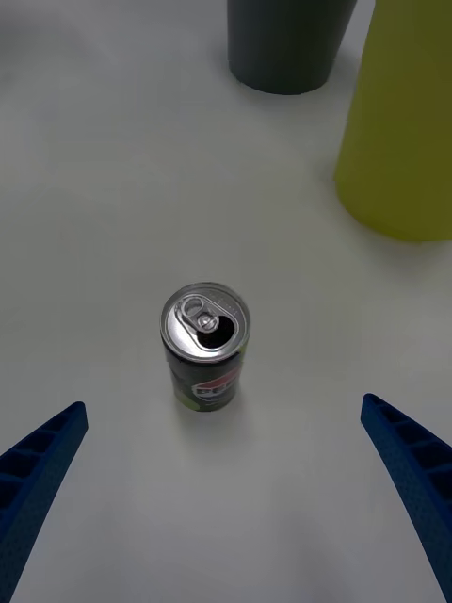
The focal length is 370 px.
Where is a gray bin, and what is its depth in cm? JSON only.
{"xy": [283, 42], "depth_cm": 46.7}
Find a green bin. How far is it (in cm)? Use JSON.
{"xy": [400, 123], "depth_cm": 30.0}
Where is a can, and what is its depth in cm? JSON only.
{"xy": [206, 346], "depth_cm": 20.3}
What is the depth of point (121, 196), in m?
0.394
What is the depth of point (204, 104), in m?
0.502
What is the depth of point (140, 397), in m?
0.282
